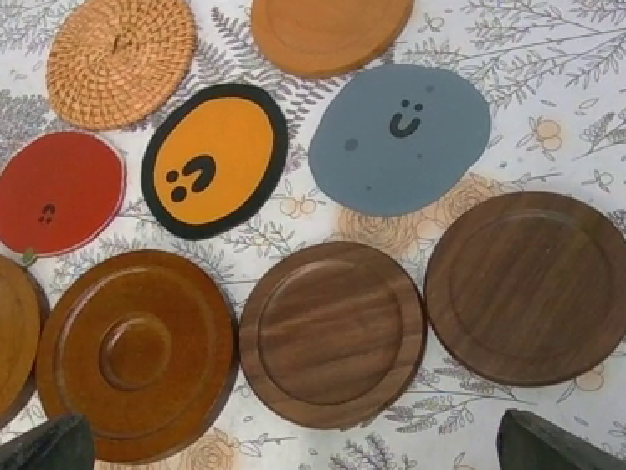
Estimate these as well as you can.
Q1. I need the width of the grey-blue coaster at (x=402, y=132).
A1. Approx. 8.5cm

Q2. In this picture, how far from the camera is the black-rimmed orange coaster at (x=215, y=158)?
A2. Approx. 38.6cm

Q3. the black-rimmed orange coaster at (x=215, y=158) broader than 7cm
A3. Yes

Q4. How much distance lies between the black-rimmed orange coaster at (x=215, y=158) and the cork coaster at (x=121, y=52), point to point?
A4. Approx. 10.0cm

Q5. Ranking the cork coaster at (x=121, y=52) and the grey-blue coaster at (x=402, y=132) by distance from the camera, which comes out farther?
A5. The cork coaster

